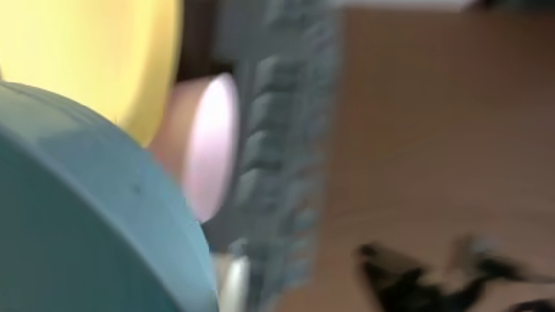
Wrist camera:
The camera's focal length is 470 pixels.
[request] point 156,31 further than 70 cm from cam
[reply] No.
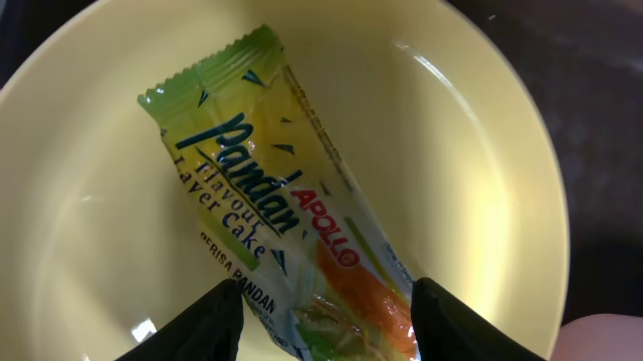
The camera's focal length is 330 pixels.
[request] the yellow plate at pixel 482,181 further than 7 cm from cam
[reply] Yes.
